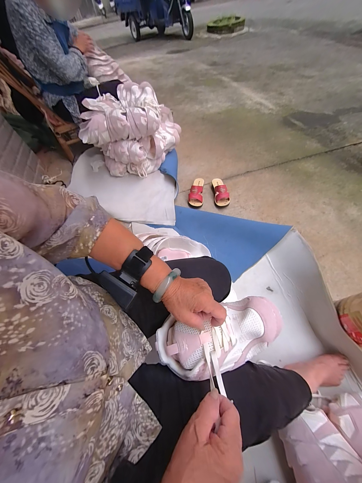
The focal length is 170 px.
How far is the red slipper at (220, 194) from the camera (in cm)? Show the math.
Opposite edges: (218, 178), (222, 207)
Real size across the view ≈ 17.1 cm
Apparent size = √((222 - 218)² + (207 - 178)²) = 29 px
Distance = focal length · real size / apparent size = 170 · 17.1 / 29 = 100.2 cm
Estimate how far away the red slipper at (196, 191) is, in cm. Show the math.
Opposite edges: (198, 178), (196, 208)
Real size across the view ≈ 18.1 cm
Apparent size = √((198 - 196)² + (208 - 178)²) = 30 px
Distance = focal length · real size / apparent size = 170 · 18.1 / 30 = 102.6 cm
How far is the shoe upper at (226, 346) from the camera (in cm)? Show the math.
Opposite edges: (256, 296), (183, 379)
Real size across the view ≈ 20.3 cm
Apparent size = √((256 - 183)² + (379 - 296)²) = 111 px
Distance = focal length · real size / apparent size = 170 · 20.3 / 111 = 31.1 cm
